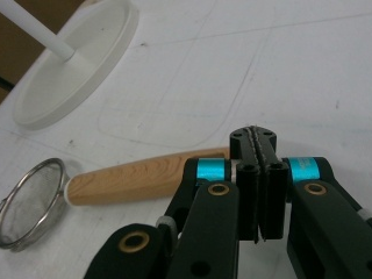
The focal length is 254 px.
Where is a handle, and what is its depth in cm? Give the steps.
Location: (129, 177)
Edges: (144, 159), (153, 199)
Apparent size = √((153 - 144)² + (199 - 159)²) = 41 px
Physical size ≈ 2.3 cm
Depth = focal length · physical size / apparent size = 254 · 2.3 / 41 = 14.2 cm
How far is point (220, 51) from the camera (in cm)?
18.6
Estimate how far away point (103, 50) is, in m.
0.276
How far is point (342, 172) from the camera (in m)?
0.102
